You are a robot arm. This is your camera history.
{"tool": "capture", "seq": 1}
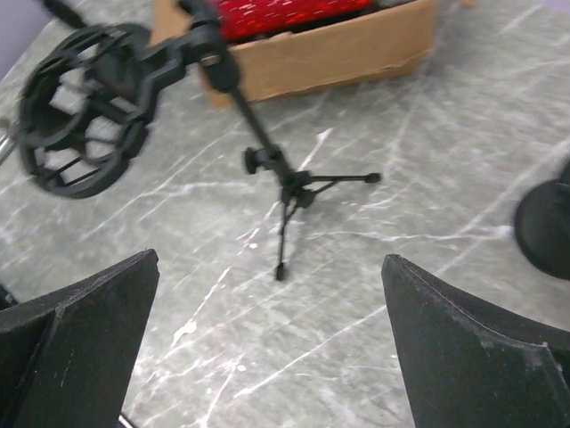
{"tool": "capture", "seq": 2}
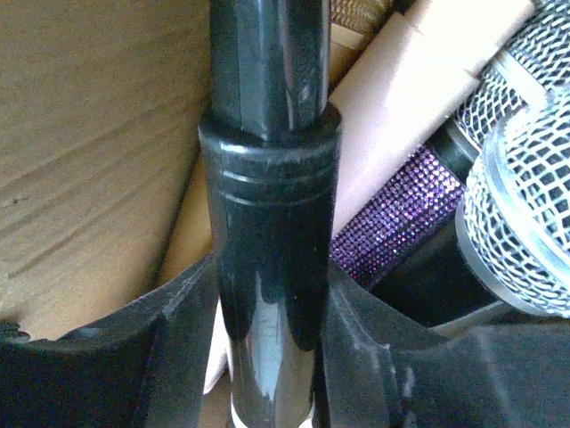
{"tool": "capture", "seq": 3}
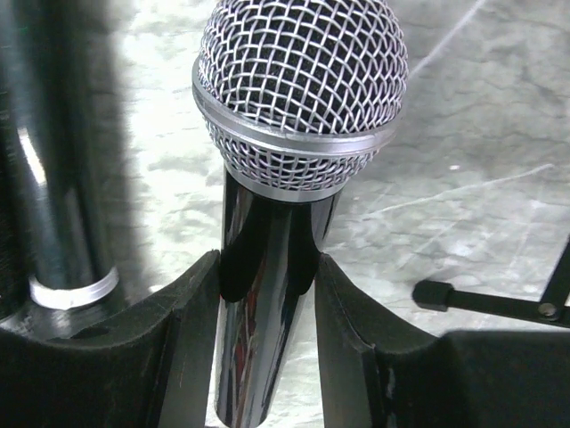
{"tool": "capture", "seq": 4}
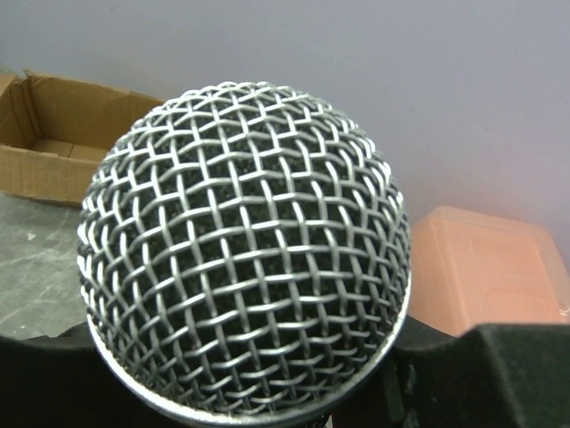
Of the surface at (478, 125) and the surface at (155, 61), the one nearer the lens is the surface at (478, 125).
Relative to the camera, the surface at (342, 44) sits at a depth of 0.50 m.
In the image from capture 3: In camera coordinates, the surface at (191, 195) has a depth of 0.19 m.
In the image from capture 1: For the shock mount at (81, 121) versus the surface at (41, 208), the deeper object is the surface at (41, 208).
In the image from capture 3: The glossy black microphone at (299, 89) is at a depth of 0.09 m.
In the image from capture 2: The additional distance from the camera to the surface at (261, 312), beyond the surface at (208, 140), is 0.02 m.
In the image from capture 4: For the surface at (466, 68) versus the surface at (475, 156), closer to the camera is the surface at (466, 68).
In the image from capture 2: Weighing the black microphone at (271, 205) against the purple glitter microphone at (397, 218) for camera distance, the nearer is the black microphone.
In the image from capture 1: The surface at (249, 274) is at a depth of 0.47 m.
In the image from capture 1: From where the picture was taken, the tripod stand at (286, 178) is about 0.37 m away.
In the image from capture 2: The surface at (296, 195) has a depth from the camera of 0.08 m.
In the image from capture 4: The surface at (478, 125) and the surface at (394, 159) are 0.13 m apart.
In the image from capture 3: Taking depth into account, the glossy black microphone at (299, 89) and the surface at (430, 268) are 0.16 m apart.
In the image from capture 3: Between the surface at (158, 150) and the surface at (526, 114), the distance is 0.17 m.
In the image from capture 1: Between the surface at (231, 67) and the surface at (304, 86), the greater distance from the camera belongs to the surface at (304, 86).
